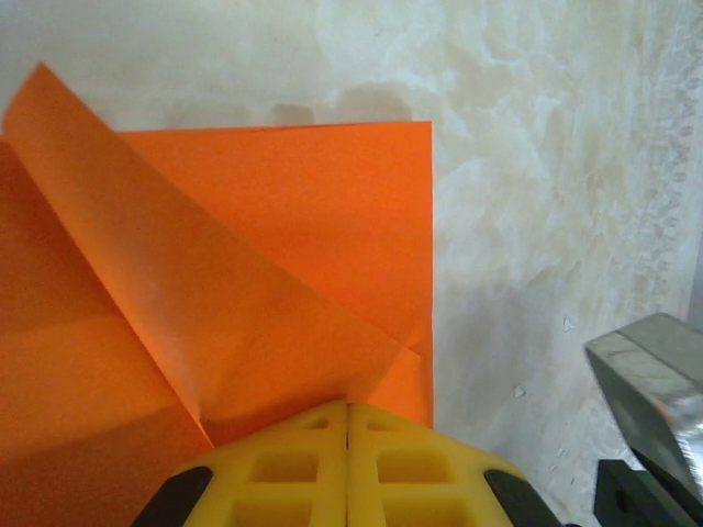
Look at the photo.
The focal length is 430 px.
The gripper-frame vertical offset from the gripper line to the orange paper at pixel (213, 282) comes out to 0.04 m up.
Relative to the gripper, the orange paper at pixel (213, 282) is on the left.
